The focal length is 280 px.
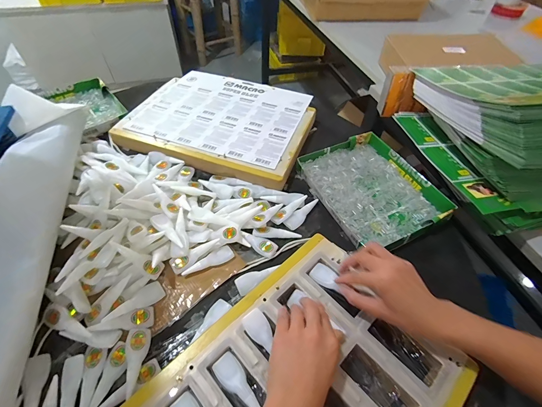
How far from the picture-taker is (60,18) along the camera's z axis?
1818mm

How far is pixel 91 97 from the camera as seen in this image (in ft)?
2.527

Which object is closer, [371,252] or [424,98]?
[371,252]

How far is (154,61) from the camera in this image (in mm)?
2170

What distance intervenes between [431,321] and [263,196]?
34.4 cm

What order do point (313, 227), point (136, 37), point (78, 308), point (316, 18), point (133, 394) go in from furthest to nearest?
point (136, 37) > point (316, 18) > point (313, 227) > point (78, 308) > point (133, 394)

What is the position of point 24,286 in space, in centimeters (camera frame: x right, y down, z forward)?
(-32.9, 11.0, 37.4)

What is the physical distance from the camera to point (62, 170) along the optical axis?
52.2cm

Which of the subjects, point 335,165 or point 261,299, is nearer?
point 261,299

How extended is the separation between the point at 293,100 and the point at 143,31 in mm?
1876

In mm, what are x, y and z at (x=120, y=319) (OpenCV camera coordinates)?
(-215, 164, 398)

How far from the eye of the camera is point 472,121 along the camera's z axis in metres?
0.520

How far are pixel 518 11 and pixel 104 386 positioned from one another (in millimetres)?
1968

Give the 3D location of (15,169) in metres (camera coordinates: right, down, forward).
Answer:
(-0.400, -0.053, 0.438)

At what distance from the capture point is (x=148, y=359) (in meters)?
0.380

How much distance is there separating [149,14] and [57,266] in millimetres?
2107

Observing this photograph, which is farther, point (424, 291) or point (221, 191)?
point (221, 191)

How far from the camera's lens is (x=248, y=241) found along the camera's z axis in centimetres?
48.6

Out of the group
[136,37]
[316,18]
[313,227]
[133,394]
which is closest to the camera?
[133,394]

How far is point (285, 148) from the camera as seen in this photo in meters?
0.611

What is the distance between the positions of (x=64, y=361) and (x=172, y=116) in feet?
1.698

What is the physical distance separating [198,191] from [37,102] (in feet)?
1.105

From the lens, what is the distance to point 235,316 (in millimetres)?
391
